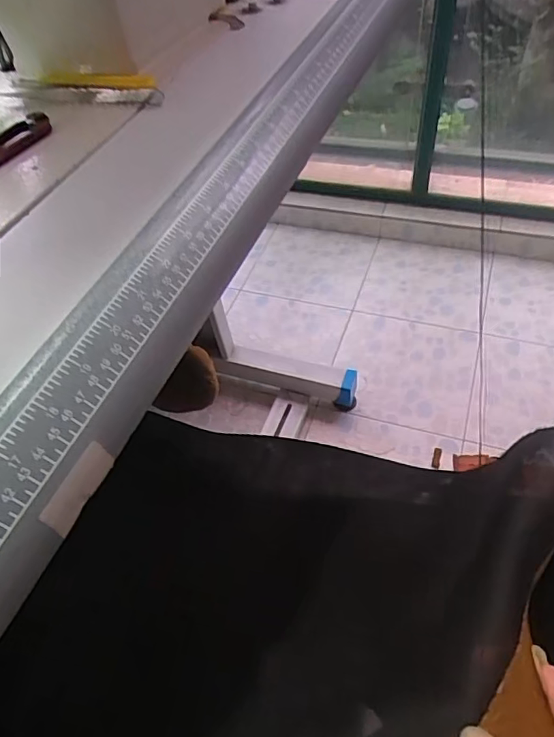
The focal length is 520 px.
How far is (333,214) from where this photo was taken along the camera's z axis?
1408mm

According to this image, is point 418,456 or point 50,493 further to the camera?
point 418,456

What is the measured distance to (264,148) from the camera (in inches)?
14.08

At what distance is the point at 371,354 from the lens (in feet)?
3.730

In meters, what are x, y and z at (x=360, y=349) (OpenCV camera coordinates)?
(0.183, -0.041, 1.146)

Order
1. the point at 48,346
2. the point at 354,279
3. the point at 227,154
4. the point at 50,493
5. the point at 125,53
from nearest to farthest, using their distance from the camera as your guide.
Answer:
the point at 50,493, the point at 48,346, the point at 227,154, the point at 125,53, the point at 354,279

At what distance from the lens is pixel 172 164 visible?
0.409 metres

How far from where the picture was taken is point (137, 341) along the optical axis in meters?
0.259

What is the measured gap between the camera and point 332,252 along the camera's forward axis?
137.1 centimetres

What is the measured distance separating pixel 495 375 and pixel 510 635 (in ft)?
3.023

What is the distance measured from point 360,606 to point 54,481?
0.178m

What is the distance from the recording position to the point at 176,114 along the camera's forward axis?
15.41 inches

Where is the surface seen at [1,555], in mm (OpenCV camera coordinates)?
(-106, 72, 200)

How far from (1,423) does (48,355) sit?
0.037 meters

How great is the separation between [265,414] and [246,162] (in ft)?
2.525

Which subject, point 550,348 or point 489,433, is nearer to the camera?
point 489,433

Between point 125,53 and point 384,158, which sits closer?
point 125,53

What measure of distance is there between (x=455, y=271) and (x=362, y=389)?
43.4cm

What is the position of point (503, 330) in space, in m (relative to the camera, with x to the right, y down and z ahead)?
(0.496, -0.084, 1.157)

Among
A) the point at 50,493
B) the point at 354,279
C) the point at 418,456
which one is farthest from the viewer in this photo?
the point at 354,279

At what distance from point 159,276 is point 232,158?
0.367ft

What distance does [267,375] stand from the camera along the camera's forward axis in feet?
3.430

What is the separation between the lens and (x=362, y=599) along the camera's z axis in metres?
0.293
